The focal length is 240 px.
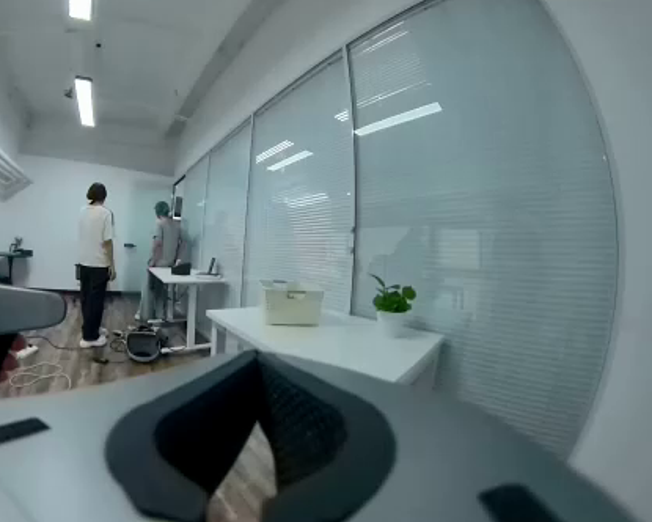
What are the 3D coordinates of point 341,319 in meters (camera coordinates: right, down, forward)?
(0.076, 0.269, 1.103)

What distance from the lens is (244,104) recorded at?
2.05m

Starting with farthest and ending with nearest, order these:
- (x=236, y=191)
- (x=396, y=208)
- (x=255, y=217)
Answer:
(x=236, y=191) → (x=255, y=217) → (x=396, y=208)

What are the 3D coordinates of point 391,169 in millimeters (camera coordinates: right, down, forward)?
(330, -432, 1115)

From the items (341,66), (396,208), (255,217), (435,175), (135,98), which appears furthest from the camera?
(135,98)

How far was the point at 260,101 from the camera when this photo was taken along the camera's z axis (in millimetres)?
1855

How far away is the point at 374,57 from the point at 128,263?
463.9 cm

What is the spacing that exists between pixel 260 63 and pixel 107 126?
3.51 metres

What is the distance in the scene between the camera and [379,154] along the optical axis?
3.787 ft

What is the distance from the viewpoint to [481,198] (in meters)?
0.87

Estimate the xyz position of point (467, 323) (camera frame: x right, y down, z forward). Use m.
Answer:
(0.555, 0.242, 0.905)

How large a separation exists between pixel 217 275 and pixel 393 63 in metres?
2.25

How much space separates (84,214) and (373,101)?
2.62 meters

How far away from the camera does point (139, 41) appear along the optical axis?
1494mm

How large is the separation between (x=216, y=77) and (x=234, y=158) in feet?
5.47

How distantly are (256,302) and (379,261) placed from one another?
1.09 meters

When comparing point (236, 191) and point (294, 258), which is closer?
point (294, 258)

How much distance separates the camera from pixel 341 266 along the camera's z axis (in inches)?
51.42

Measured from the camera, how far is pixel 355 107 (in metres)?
1.23

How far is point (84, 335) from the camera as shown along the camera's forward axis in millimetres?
1513

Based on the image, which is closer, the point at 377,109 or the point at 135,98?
the point at 377,109

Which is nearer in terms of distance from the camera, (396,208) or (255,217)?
(396,208)

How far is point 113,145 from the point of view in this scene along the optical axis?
115.32 inches
